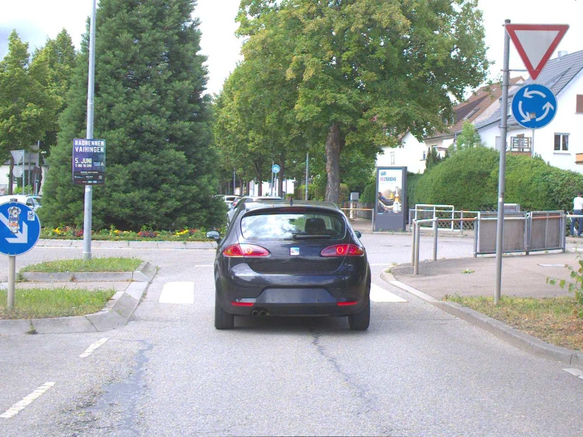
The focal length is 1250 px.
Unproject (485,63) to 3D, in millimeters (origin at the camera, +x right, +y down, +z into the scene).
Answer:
(9675, -7654, 61971)

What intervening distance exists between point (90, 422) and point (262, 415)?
119cm

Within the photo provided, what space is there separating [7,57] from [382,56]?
63.3 ft

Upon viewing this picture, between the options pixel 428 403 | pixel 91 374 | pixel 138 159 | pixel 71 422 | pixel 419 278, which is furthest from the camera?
pixel 138 159

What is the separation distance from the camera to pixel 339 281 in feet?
42.5

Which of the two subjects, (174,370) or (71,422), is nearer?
(71,422)

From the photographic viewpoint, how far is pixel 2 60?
209 feet

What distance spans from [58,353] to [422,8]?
4776cm

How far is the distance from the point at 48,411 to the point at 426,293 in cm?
1062

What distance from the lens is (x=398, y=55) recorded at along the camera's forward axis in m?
56.5

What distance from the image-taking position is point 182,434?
26.1 feet

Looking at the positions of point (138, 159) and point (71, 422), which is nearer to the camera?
point (71, 422)

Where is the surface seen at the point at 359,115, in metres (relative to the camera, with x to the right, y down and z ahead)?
(3.06, -4.67, 56.68)

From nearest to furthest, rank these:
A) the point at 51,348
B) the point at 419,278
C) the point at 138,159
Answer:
the point at 51,348 → the point at 419,278 → the point at 138,159

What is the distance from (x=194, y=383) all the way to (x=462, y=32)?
52.1 metres

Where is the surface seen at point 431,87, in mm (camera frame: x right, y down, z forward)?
(6881, -6408, 61197)

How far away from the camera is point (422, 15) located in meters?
59.6

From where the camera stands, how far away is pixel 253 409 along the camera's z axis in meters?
8.81

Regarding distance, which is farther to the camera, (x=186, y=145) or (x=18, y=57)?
(x=18, y=57)

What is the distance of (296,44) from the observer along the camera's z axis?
57883 mm

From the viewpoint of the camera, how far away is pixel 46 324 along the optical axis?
13.2 metres

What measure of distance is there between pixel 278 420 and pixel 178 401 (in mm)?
1043

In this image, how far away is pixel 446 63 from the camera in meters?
62.3
